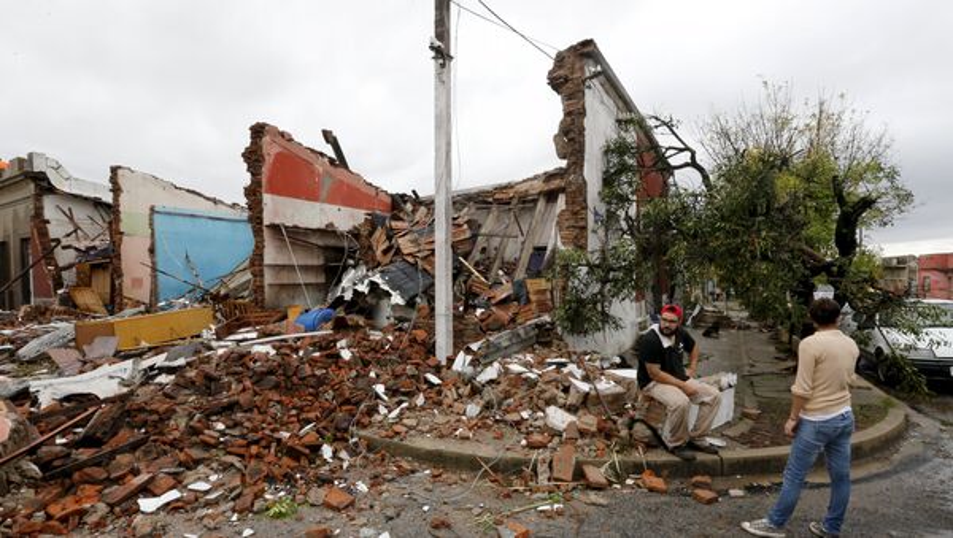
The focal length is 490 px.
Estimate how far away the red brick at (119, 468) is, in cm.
420.3
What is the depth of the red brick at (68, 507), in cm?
366.3
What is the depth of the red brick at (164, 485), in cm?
403.7
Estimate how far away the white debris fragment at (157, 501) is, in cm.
385.8
